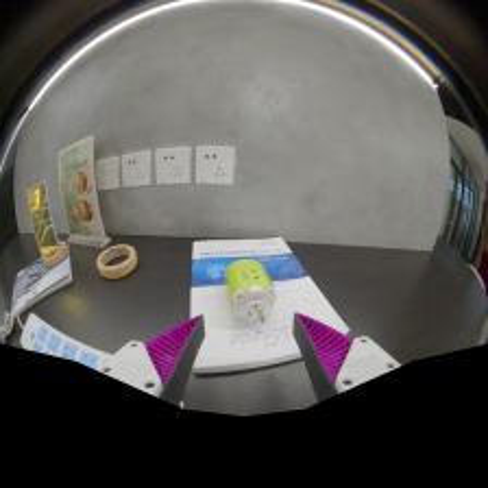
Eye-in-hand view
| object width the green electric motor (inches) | 2.1 |
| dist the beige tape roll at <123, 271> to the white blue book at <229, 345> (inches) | 10.3 |
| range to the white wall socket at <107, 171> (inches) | 15.2 |
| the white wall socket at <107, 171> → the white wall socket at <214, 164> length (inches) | 11.9 |
